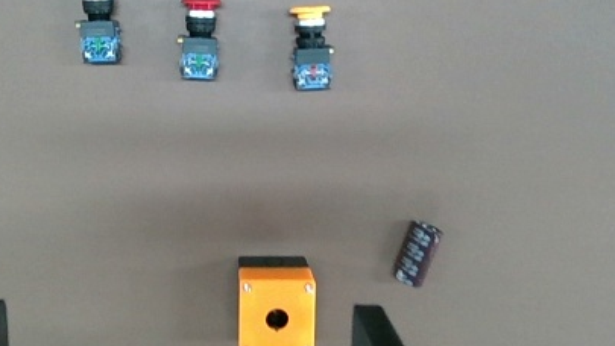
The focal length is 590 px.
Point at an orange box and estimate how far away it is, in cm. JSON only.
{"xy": [278, 289], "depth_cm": 55.4}
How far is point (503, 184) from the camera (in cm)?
60.5
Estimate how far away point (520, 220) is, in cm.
61.0
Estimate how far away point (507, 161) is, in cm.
60.2
